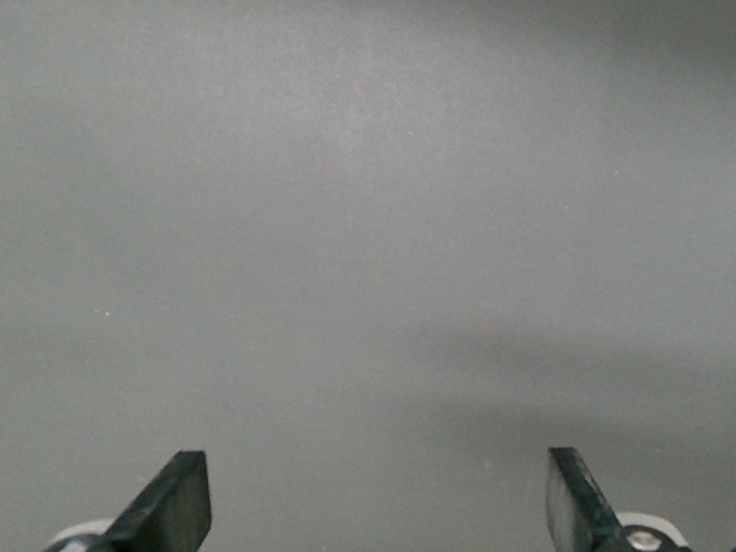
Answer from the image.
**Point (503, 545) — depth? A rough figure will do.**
22 inches

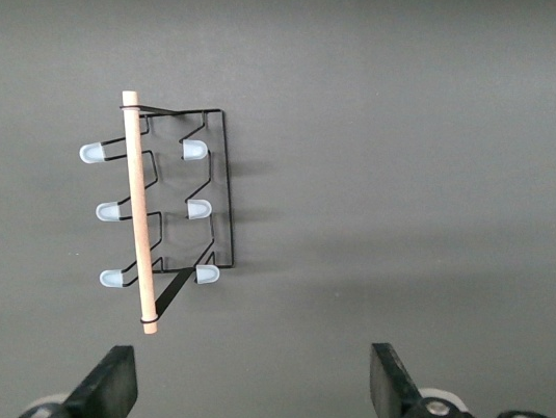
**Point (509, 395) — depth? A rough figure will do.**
25 inches

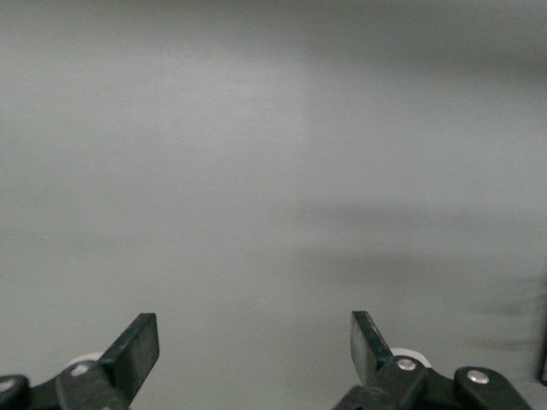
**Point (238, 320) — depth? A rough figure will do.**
23 inches

